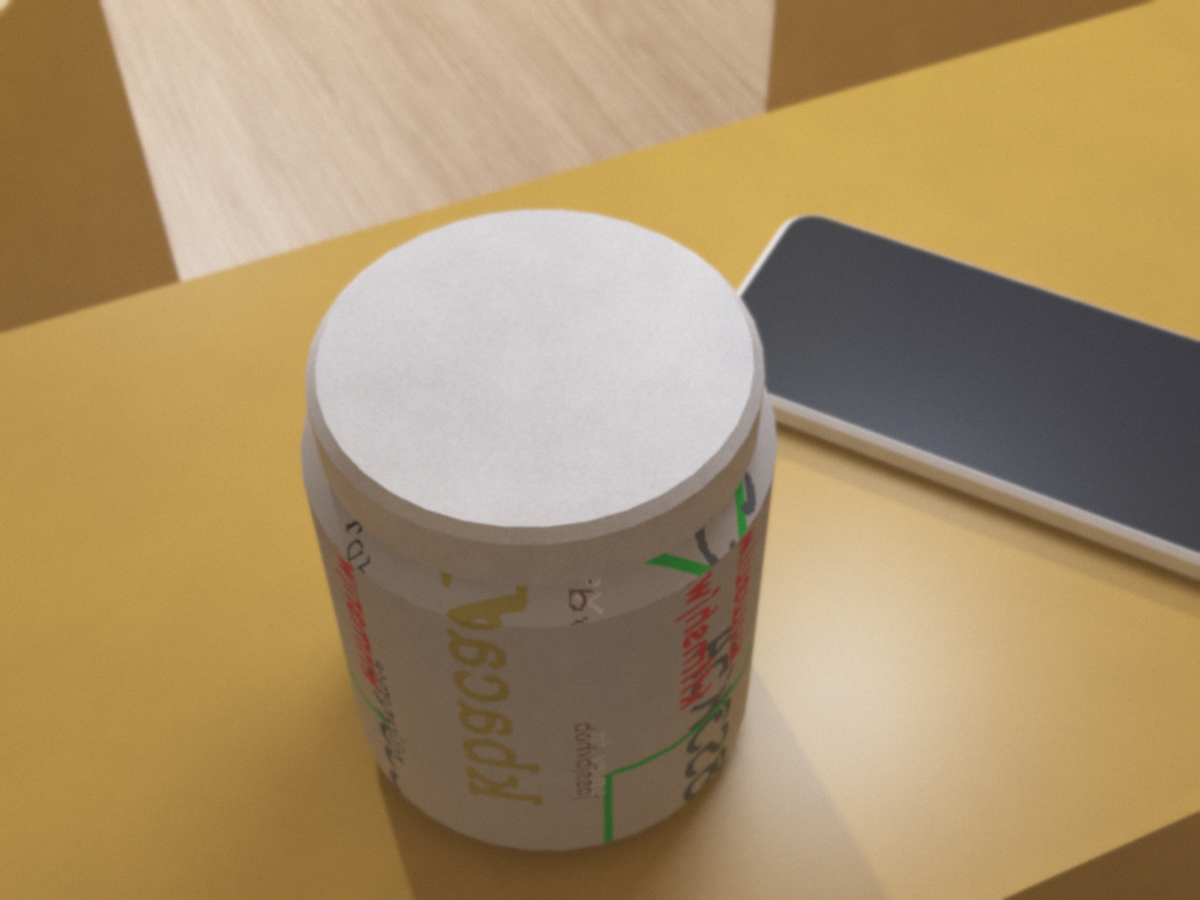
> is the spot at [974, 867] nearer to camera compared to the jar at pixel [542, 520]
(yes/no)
no
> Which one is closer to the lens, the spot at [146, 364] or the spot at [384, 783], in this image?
the spot at [384, 783]
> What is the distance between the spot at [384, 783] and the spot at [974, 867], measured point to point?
roughly 124 millimeters
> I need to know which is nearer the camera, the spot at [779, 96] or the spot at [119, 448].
the spot at [119, 448]
